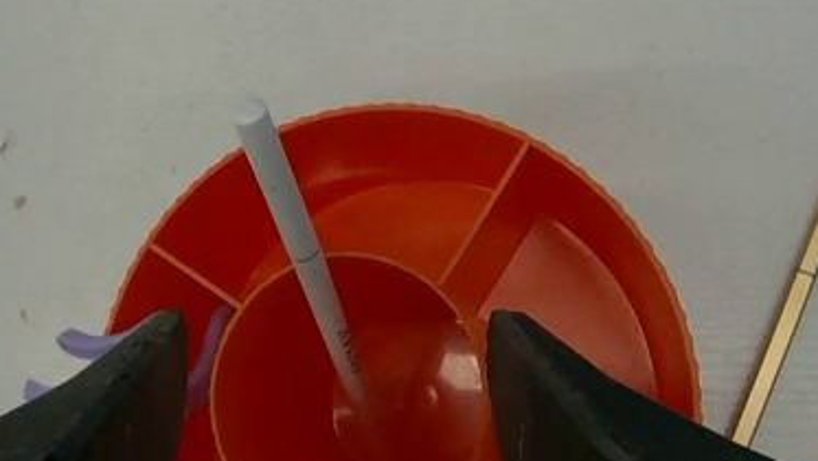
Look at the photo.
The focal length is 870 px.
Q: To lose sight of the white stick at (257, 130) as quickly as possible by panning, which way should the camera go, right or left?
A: right
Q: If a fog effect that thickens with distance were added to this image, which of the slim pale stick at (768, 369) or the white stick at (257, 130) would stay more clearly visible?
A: the white stick
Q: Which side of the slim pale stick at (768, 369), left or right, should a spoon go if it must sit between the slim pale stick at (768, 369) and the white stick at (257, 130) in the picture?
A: left
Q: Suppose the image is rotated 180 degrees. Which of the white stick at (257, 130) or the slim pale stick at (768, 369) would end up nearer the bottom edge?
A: the white stick
